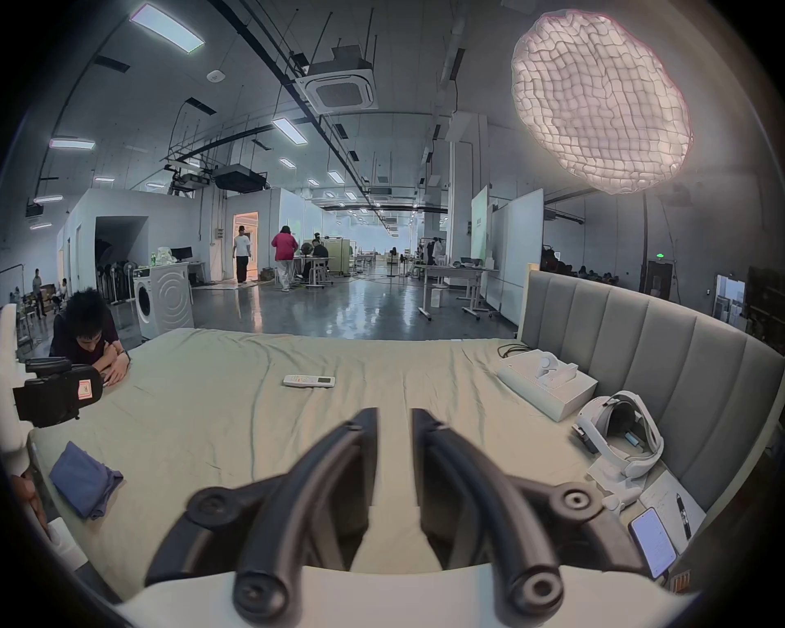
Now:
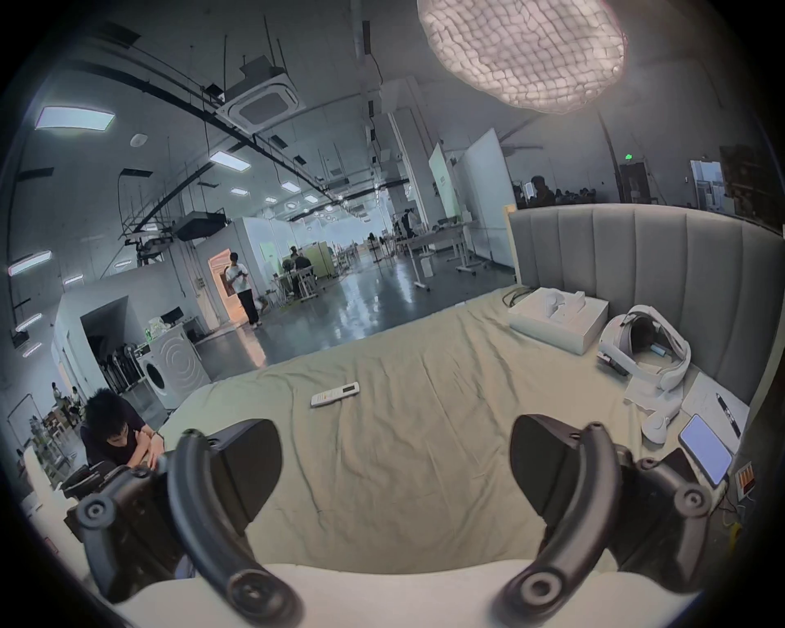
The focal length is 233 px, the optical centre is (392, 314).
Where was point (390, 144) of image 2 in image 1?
[441, 172]
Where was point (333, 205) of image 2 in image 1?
[369, 209]
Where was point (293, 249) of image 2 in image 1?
[317, 236]
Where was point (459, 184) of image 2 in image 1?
[493, 230]
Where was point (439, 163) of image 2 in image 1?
[481, 205]
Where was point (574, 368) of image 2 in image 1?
[546, 433]
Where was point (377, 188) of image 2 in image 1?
[415, 208]
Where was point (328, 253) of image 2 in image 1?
[347, 251]
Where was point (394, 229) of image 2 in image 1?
[417, 252]
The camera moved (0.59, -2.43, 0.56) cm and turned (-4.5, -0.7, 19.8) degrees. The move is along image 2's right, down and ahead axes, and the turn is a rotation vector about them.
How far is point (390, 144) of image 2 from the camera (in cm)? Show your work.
Same point in image 1: (441, 172)
Lens distortion: too large to triangulate
Estimated depth ≈ 579.7 cm
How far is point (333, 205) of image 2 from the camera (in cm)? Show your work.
Same point in image 1: (369, 209)
Lens distortion: too large to triangulate
Estimated depth ≈ 647.9 cm
